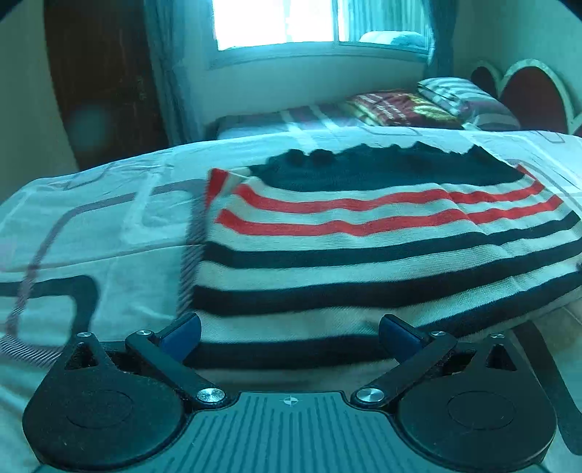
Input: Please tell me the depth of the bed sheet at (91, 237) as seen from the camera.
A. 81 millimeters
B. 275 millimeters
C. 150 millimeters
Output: B
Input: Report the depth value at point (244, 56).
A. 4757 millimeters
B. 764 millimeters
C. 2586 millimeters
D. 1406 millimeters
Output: D
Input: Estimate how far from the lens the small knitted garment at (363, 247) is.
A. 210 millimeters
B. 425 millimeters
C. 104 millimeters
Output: A
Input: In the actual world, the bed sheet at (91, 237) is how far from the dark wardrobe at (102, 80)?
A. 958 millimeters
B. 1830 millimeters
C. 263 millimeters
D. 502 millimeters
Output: B
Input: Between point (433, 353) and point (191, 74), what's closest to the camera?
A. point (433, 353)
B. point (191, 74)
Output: A
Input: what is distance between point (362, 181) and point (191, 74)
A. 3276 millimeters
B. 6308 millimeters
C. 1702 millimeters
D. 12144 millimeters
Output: C
